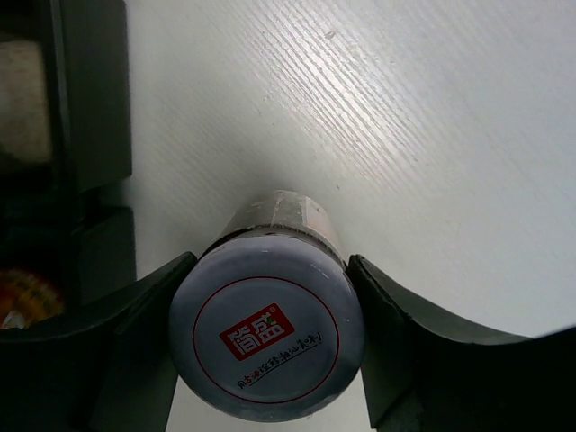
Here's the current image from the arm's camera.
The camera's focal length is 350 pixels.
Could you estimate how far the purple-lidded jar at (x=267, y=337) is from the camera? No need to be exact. It's about 0.10m away.
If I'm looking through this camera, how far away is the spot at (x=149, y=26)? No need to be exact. Roughly 0.20m.
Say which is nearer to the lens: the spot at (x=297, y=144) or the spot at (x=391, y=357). It's the spot at (x=391, y=357).
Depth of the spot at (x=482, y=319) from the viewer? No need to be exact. 0.25m, roughly.
